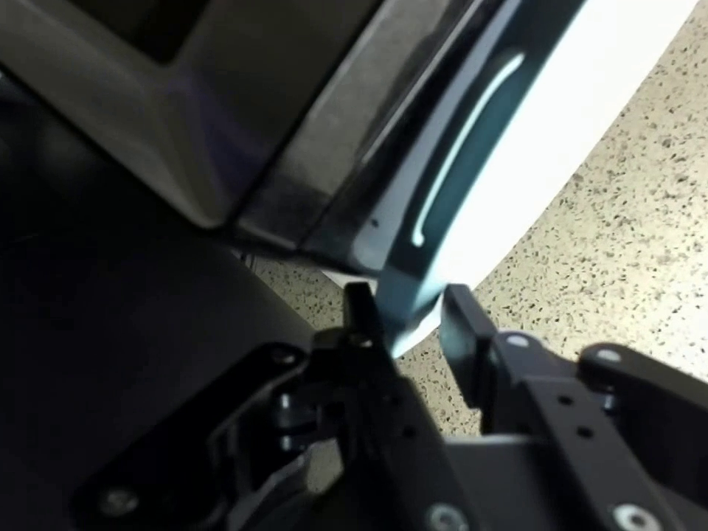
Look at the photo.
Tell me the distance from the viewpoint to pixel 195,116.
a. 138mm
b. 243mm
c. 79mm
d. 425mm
c
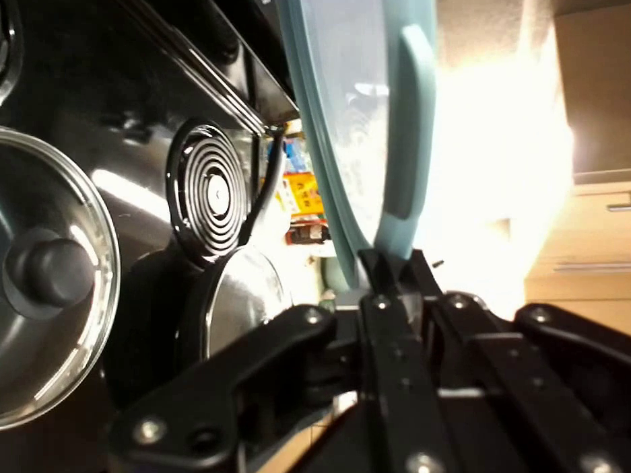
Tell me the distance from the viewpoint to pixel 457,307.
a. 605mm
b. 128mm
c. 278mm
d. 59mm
b
